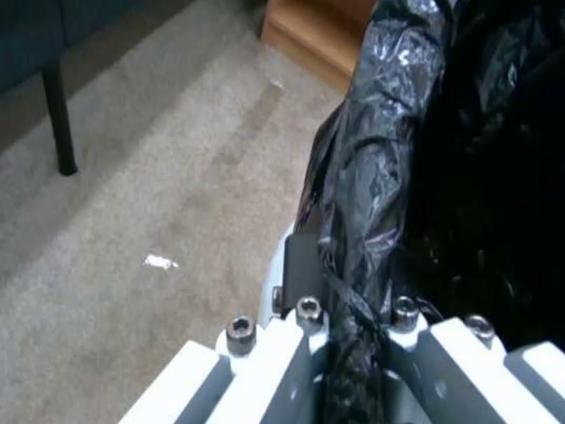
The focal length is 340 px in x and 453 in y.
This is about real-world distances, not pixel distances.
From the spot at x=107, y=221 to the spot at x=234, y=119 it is 342 mm.
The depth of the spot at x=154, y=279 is 571 mm.
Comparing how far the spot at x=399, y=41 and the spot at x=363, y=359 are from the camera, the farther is the spot at x=399, y=41.
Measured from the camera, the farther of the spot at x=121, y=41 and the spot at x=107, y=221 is the spot at x=121, y=41.
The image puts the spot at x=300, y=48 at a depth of 1026 mm.
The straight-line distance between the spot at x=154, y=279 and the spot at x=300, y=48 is 687 mm.
